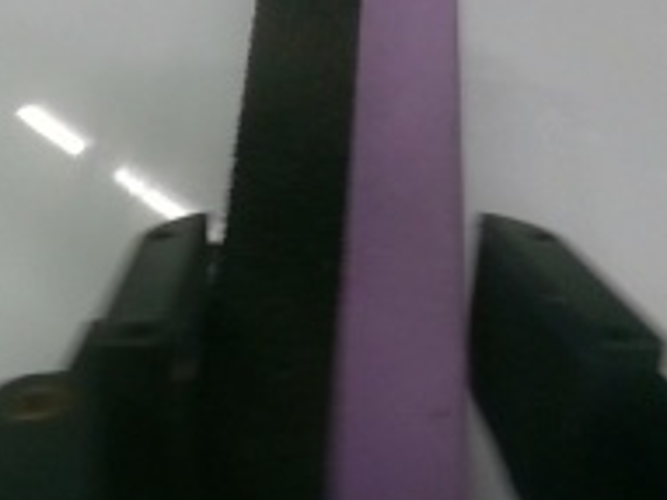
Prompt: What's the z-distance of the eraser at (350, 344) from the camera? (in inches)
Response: 3.4 in

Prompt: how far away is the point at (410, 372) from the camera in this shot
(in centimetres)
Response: 8.6 cm

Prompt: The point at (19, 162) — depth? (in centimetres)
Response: 14.4 cm

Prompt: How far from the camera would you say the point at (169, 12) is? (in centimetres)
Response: 16.5 cm

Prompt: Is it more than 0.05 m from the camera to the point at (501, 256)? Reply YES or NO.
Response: YES

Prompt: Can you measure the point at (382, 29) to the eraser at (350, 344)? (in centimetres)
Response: 5.0 cm

